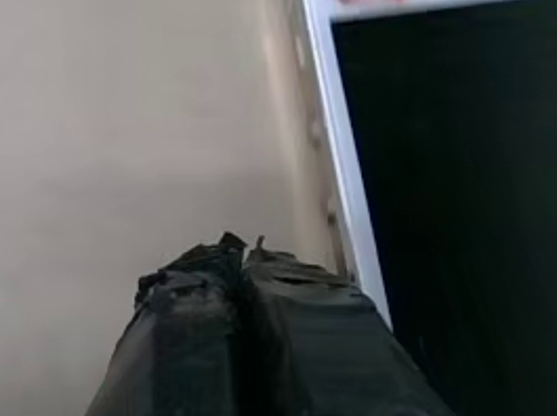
Q1. what depth is point <434, 158> at
Answer in centimeters. Reply in plain English.
A1. That's 11 cm.

Q2. What's the depth to point <211, 301> (centimeters)? Reply in plain English.
A2. Point <211, 301> sits about 8 cm away.

Q3. How far would I have to move to get from point <326, 43> to point <160, 259> in a straight line (centimeters)? Reply in plain English.
A3. About 4 cm apart.

Q4. Point <55, 160> to point <349, 335>, how far (centimeters)? Reply in plain English.
A4. They're about 6 cm apart.

Q5. Camera-to-point <55, 160> range (centimeters)? Reply in plain English.
A5. Maybe 11 cm.

Q6. Which object has the greater depth, point <160, 259> or point <349, 335>? Reply in plain English.
A6. Point <160, 259> is the farther one.

Q7. What distance is point <326, 43> from the camera at (centimeters)? Reply in plain English.
A7. Around 11 cm.

